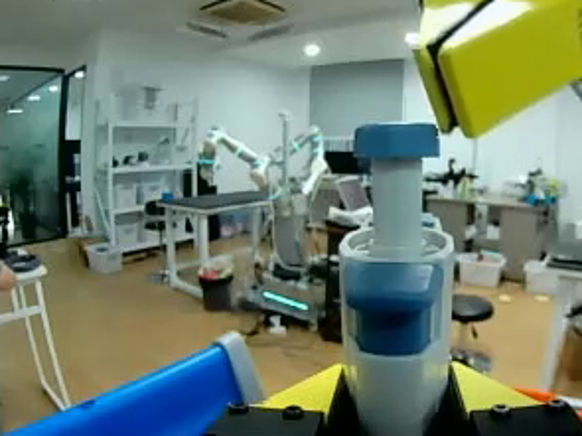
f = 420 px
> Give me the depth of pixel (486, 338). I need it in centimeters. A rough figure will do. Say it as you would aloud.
Two hundred forty-three centimetres
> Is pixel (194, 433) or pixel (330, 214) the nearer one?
Pixel (194, 433)
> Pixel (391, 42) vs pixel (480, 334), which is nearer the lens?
Pixel (480, 334)
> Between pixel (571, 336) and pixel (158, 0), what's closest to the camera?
Pixel (571, 336)
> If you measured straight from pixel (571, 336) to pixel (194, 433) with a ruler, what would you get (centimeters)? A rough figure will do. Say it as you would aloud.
Two hundred twenty-six centimetres
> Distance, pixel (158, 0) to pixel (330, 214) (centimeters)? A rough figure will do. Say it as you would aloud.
Two hundred eighty-one centimetres
